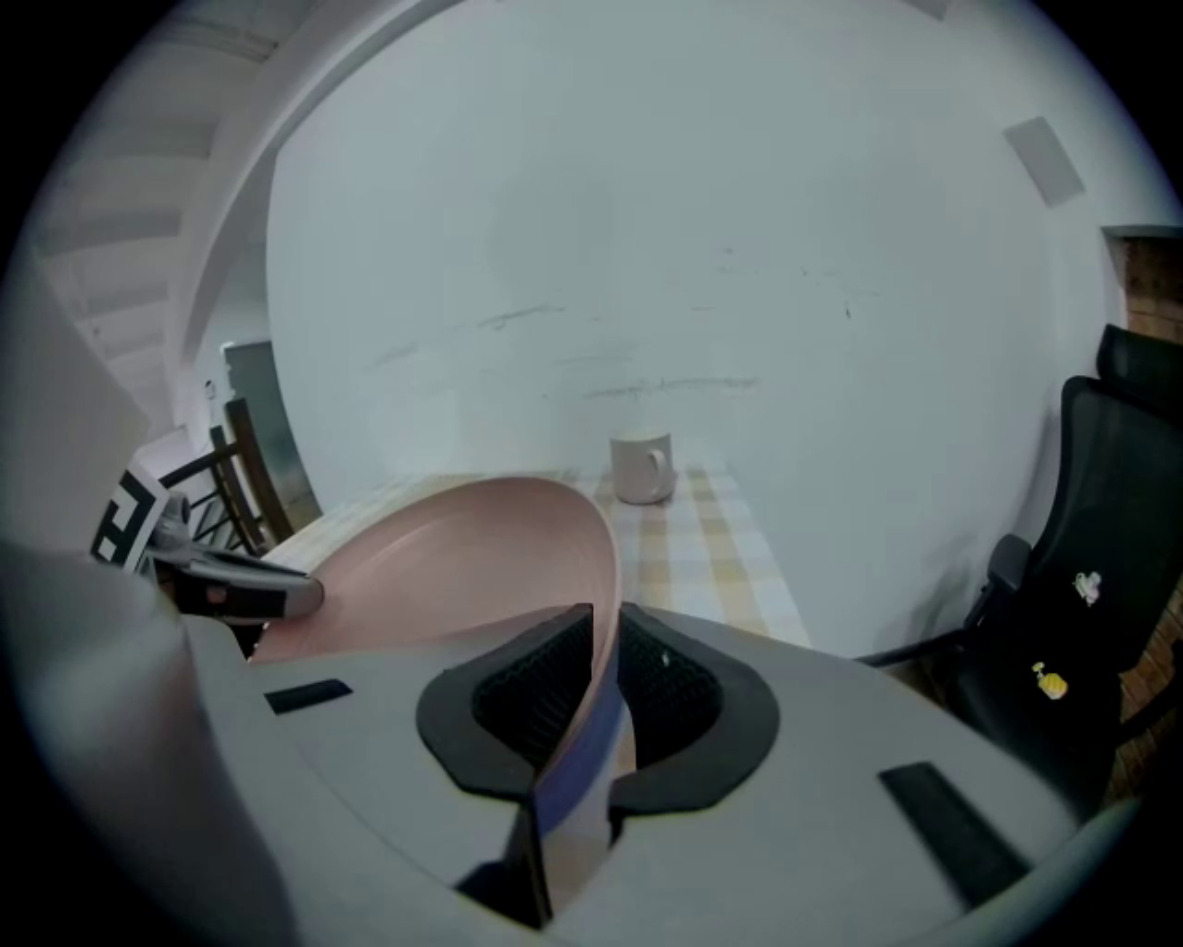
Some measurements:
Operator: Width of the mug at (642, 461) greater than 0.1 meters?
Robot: no
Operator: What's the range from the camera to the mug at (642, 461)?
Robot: Roughly 13.5 inches.
